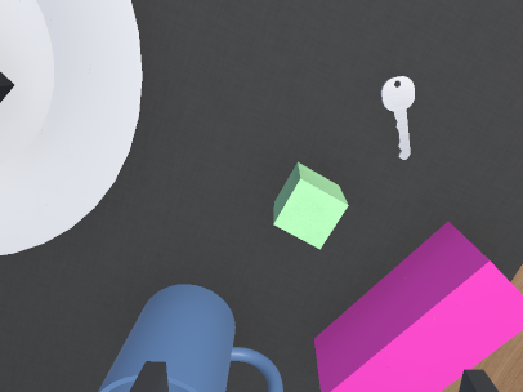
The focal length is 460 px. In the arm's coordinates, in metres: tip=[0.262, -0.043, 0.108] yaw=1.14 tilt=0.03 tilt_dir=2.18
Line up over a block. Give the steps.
Block: pixel (309, 205)
Spot straight below the gripper: (295, 217)
Error right in the image ≈ 0.008 m
Error up in the image ≈ 0.007 m
Image right, in the arm's axes = (cos(yaw), sin(yaw)) = (cos(1.14), sin(1.14)) = (0.418, 0.909)
Image up, in the arm's axes = (-sin(yaw), cos(yaw)) = (-0.909, 0.418)
Move = error right × image right + error up × image up = 0.008 × (0.418, 0.909) + 0.007 × (-0.909, 0.418) = (-0.003, 0.010) m
Target = tip + move = (0.262, -0.043) + (-0.003, 0.010) = (0.259, -0.033) m
Length of the move = √((-0.003)² + 0.010²) = 0.010 m
Lined up before the move (within 0.02 m)? 0.010 < 0.02, so yes
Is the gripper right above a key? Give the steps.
Key: pixel (399, 107)
Spot straight below the gripper: (295, 217)
Error right in the image ≈ 0.063 m
Error up in the image ≈ 0.059 m
Image right, in the arm's axes = (cos(yaw), sin(yaw)) = (cos(1.14), sin(1.14)) = (0.418, 0.909)
Image up, in the arm's axes = (-sin(yaw), cos(yaw)) = (-0.909, 0.418)
Move = error right × image right + error up × image up = 0.063 × (0.418, 0.909) + 0.059 × (-0.909, 0.418) = (-0.027, 0.082) m
Target = tip + move = (0.262, -0.043) + (-0.027, 0.082) = (0.235, 0.039) m
Length of the move = √((-0.027)² + 0.082²) = 0.086 m
Lined up (within 0.02 m)? 0.086 ≥ 0.02, so no
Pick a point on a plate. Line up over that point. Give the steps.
Plate: pixel (48, 112)
Spot straight below the gripper: (295, 217)
Error right in the image ≈ -0.151 m
Error up in the image ≈ 0.050 m
Image right, in the arm's axes = (cos(yaw), sin(yaw)) = (cos(1.14), sin(1.14)) = (0.418, 0.909)
Image up, in the arm's axes = (-sin(yaw), cos(yaw)) = (-0.909, 0.418)
Move = error right × image right + error up × image up = -0.151 × (0.418, 0.909) + 0.050 × (-0.909, 0.418) = (-0.109, -0.116) m
Target = tip + move = (0.262, -0.043) + (-0.109, -0.116) = (0.153, -0.159) m
Length of the move = √((-0.109)² + (-0.116)²) = 0.159 m
Lined up before the move (within 0.02 m)? 0.159 ≥ 0.02, so no
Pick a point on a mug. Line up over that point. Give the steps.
Mug: pixel (193, 364)
Spot straight below the gripper: (295, 217)
Error right in the image ≈ -0.055 m
Error up in the image ≈ -0.074 m
Image right, in the arm's axes = (cos(yaw), sin(yaw)) = (cos(1.14), sin(1.14)) = (0.418, 0.909)
Image up, in the arm's axes = (-sin(yaw), cos(yaw)) = (-0.909, 0.418)
Move = error right × image right + error up × image up = -0.055 × (0.418, 0.909) + (-0.074) × (-0.909, 0.418) = (0.044, -0.081) m
Target = tip + move = (0.262, -0.043) + (0.044, -0.081) = (0.306, -0.124) m
Length of the move = √(0.044² + (-0.081)²) = 0.092 m
Lined up before the move (within 0.02 m)? 0.092 ≥ 0.02, so no
